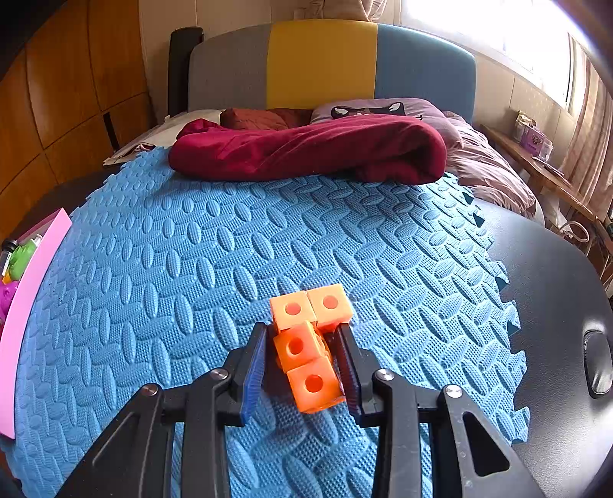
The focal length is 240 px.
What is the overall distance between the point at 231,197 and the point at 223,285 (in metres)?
0.105

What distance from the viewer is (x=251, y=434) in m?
0.092

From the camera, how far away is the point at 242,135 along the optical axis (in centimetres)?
24.3

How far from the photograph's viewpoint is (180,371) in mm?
110

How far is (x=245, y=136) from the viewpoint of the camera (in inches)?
9.52

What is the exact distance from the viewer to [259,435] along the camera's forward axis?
9.2 centimetres

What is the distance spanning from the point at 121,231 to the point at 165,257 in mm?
86

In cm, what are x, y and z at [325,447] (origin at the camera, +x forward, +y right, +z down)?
(8.8, 1.1, 8.6)

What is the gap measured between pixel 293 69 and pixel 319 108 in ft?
0.646

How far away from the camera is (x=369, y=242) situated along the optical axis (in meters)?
0.175

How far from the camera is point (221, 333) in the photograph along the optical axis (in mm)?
126

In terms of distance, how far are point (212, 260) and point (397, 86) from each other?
800mm

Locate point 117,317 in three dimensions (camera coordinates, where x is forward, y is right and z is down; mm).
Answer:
(129, -133, 36)

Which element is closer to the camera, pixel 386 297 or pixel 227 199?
pixel 386 297

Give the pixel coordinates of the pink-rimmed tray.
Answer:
[23,306]

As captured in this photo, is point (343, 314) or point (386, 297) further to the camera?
point (386, 297)

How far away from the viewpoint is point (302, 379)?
0.093m

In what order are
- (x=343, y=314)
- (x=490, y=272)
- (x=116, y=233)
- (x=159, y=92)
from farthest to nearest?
(x=159, y=92)
(x=116, y=233)
(x=490, y=272)
(x=343, y=314)
